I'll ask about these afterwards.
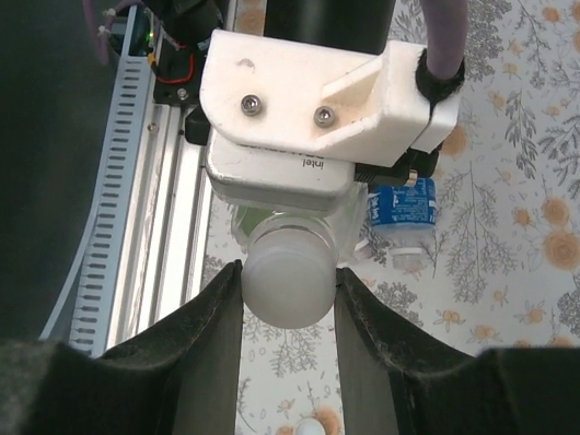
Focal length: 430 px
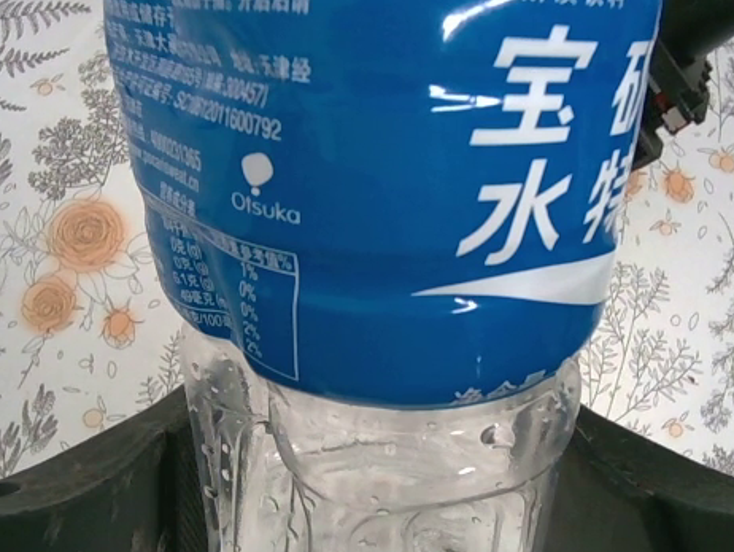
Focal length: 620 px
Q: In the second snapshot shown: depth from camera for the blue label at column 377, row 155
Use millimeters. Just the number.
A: 55
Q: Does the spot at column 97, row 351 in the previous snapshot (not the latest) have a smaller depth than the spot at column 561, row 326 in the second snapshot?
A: no
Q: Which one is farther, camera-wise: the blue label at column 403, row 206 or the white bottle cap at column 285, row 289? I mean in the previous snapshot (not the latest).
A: blue label
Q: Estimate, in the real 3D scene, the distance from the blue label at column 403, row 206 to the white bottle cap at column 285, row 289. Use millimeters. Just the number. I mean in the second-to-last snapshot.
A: 286
